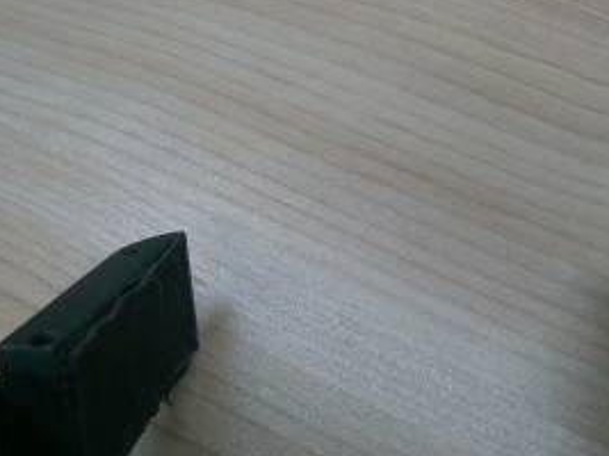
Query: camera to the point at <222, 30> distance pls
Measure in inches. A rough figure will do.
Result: I'd estimate 6 in.
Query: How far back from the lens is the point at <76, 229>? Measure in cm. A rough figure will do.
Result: 12 cm from the camera.
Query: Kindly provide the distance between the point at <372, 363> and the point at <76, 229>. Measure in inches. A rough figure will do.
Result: About 3 in apart.
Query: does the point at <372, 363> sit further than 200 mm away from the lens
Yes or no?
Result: no
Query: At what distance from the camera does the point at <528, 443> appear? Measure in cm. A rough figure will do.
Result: Maybe 9 cm.
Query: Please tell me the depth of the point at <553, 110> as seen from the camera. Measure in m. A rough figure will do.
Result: 0.12 m from the camera.
